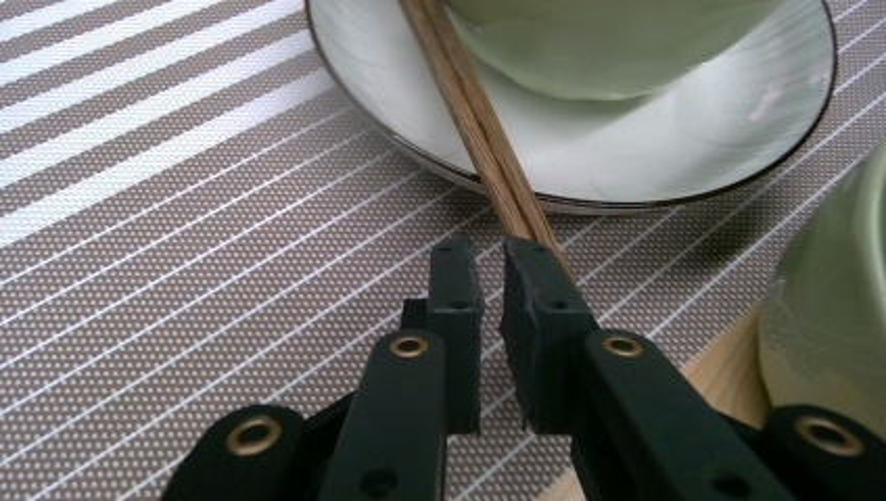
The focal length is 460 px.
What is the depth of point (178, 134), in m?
0.16
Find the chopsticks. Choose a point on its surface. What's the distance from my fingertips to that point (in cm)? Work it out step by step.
Where the fingertips would meet: pixel (482, 281), depth: about 11.4 cm
Chopsticks: pixel (475, 117), depth: about 12.3 cm
Ahead = object depth - fingertip depth = 12.3 - 11.4 = 0.9 cm
Right of the fingertips: about -0.1 cm
Down from the fingertips: about -4.4 cm
Straight-line distance = sqrt(ahead^2 + right^2 + down^2) = sqrt(0.9^2 + (-0.1)^2 + (-4.4)^2) = 4.5 cm
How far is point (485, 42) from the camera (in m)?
0.13
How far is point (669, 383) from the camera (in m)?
0.06
